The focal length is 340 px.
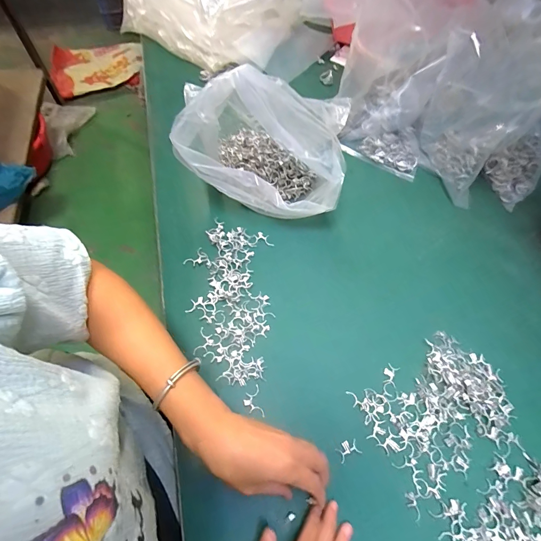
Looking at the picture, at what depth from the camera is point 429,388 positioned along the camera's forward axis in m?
0.396

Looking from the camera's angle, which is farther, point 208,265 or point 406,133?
point 406,133

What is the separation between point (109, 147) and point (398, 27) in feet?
4.504

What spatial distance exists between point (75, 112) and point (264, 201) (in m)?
1.568

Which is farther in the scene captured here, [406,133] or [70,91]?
[70,91]

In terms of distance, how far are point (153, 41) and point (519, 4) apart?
2.366 ft

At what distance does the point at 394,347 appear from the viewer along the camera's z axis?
1.393 ft

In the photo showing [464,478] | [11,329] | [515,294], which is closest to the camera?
[11,329]

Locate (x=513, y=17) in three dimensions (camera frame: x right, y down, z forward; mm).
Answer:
(467, -488, 650)

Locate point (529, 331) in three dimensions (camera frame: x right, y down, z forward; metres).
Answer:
(0.346, 0.082, 0.451)

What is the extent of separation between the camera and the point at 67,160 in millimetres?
1488

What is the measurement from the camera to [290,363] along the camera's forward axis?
40.9cm

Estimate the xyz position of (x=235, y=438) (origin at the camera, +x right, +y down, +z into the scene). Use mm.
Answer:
(-32, 151, 303)

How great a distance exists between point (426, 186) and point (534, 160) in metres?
0.209

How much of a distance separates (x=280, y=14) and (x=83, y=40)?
194.2 centimetres

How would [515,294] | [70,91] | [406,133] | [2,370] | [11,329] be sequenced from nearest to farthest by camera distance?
[2,370]
[11,329]
[515,294]
[406,133]
[70,91]

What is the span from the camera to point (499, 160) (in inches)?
22.76

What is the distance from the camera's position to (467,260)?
0.496 meters

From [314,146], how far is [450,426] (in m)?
0.367

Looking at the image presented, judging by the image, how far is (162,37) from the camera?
2.197ft

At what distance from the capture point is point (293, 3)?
2.332ft

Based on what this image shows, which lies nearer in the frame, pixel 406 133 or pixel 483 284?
pixel 483 284

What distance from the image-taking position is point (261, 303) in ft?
1.444
